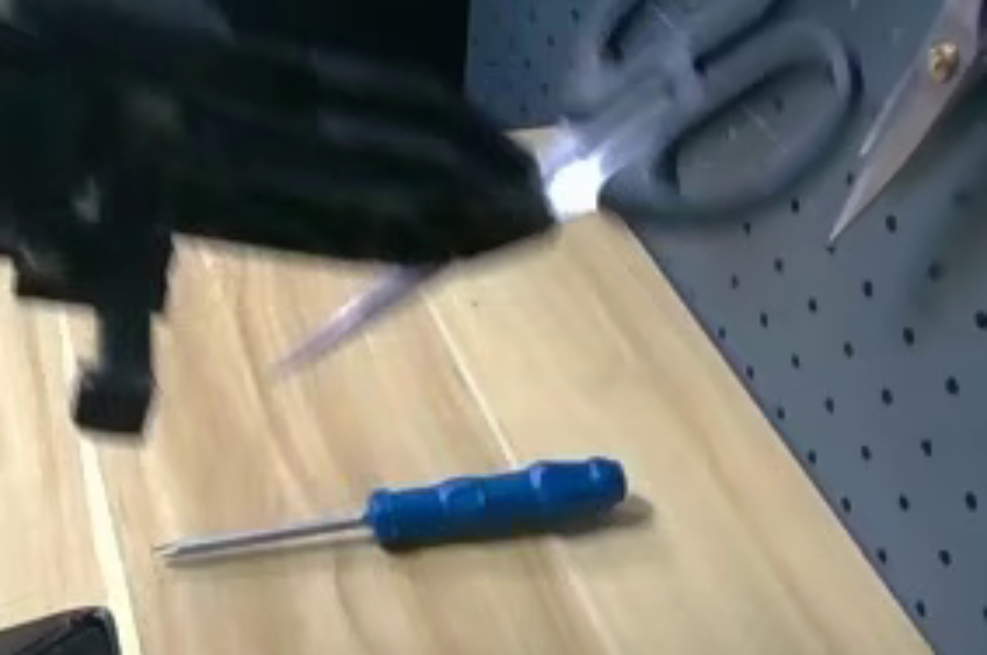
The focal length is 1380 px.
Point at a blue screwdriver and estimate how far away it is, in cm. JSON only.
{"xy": [559, 492], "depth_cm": 45.1}
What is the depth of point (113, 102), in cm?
22.8
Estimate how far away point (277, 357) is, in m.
0.52
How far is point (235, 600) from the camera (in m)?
0.43
